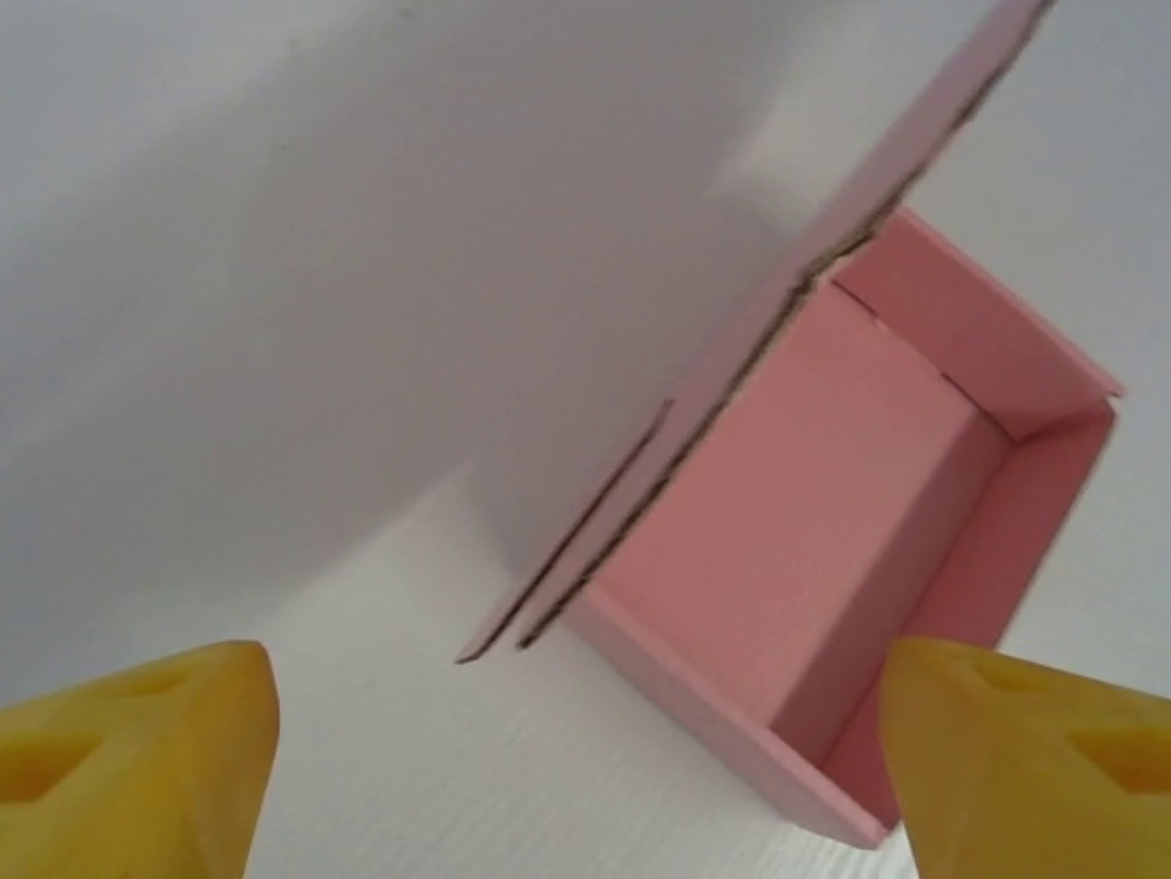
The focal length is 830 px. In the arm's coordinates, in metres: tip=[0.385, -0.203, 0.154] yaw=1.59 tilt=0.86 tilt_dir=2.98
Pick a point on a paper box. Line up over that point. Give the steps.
Paper box: pixel (865, 467)
Going straight down, the gripper lands at: (487, 697)
Offset right in the picture ≈ 0.116 m
Offset up in the picture ≈ 0.068 m
Picture right, in the arm's axes = (cos(yaw), sin(yaw)) = (cos(1.59), sin(1.59)) = (-0.019, 1.000)
Picture up, in the arm's axes = (-sin(yaw), cos(yaw)) = (-1.000, -0.019)
Move = offset right * picture right + offset up * picture up = 0.116 * (-0.019, 1.000) + 0.068 * (-1.000, -0.019) = (-0.070, 0.115) m
Goal = tip + move = (0.385, -0.203) + (-0.070, 0.115) = (0.315, -0.088) m
Distance to move = sqrt((-0.070)^2 + 0.115^2) = 0.135 m
Lined up already (within 0.02 m)? 0.135 >= 0.02, so no
